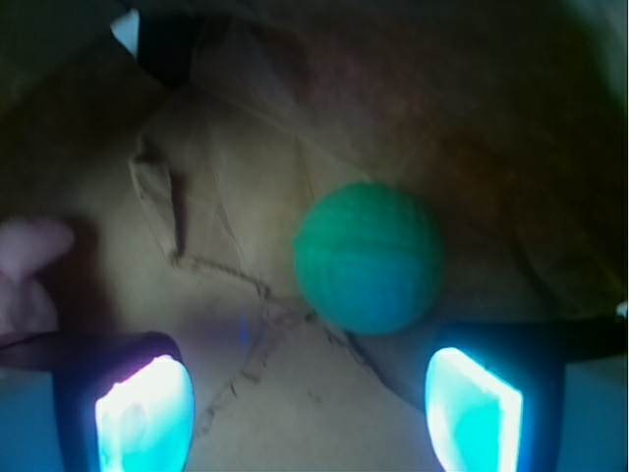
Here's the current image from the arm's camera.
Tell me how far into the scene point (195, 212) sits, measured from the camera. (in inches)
about 3.8 inches
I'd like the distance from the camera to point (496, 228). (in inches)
about 4.0 inches
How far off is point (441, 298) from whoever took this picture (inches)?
about 4.1 inches
